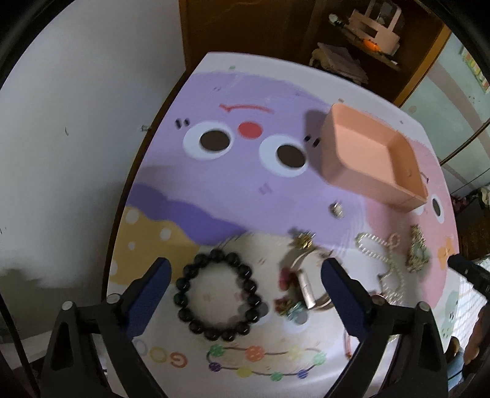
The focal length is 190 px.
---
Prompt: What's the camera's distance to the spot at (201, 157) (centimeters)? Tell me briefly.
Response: Looks like 22.2cm.

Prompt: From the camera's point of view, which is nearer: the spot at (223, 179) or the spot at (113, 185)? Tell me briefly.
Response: I'd say the spot at (223, 179).

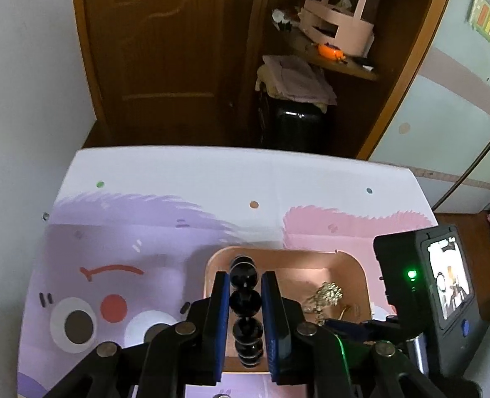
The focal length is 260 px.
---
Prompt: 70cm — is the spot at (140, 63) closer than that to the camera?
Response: Nope

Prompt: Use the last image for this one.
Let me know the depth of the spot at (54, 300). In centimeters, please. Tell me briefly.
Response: The spot at (54, 300) sits about 22.7cm away.

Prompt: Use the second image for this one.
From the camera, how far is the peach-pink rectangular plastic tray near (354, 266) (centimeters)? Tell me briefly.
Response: The peach-pink rectangular plastic tray near (354, 266) sits about 26.9cm away.

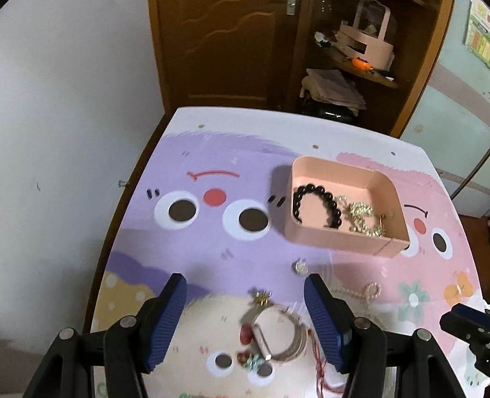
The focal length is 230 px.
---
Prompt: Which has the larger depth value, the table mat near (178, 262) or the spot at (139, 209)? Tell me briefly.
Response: Farther: the spot at (139, 209)

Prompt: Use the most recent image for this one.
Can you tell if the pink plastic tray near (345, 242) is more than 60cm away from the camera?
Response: Nope

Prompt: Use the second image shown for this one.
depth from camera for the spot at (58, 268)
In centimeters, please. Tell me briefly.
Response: It's roughly 25.2cm from the lens.

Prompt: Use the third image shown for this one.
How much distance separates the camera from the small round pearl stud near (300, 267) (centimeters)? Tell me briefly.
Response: About 26.5cm from the camera.

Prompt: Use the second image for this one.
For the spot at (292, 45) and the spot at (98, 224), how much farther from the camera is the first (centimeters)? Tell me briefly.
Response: I'd say 38.9cm.

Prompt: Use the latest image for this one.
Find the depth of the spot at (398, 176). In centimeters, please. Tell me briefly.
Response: Roughly 39.5cm from the viewpoint.

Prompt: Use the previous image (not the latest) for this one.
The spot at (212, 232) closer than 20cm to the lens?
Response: Nope

